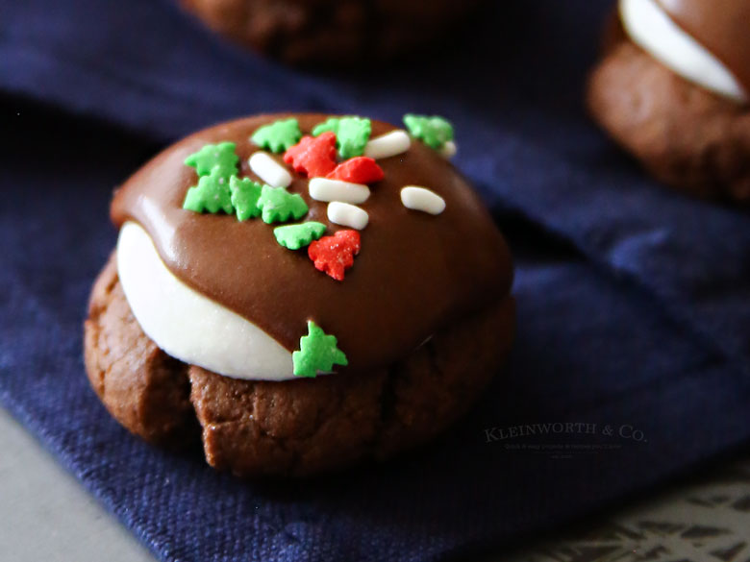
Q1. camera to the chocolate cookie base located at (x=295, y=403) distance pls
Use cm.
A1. About 19.0 centimeters

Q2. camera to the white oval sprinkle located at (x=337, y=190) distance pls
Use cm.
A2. About 19.4 centimeters

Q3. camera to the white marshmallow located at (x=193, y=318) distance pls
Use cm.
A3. About 18.9 centimeters

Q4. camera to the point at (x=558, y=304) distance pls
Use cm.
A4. About 23.6 centimeters

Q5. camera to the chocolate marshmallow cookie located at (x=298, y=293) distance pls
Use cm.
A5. About 18.6 centimeters

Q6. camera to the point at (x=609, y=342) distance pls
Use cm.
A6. About 22.9 centimeters

